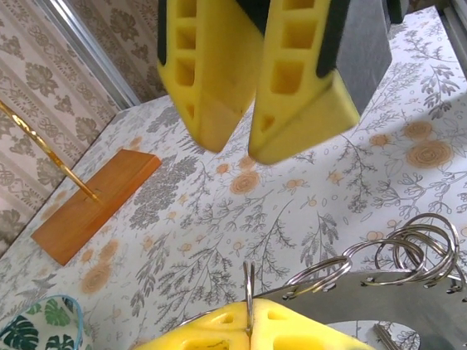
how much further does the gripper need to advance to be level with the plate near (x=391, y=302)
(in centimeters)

Around 2.5cm.

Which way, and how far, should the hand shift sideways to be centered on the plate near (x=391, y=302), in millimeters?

54mm right.

